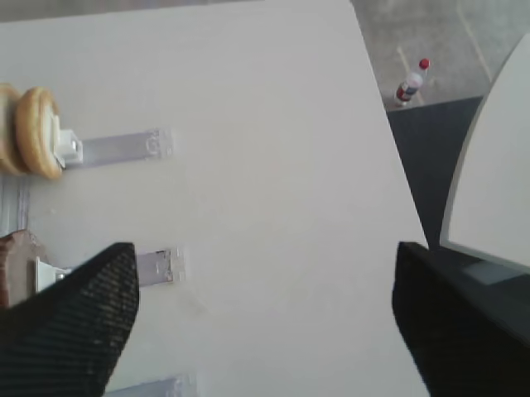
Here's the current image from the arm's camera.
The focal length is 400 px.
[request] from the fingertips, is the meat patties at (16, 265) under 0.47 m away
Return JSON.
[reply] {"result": true}
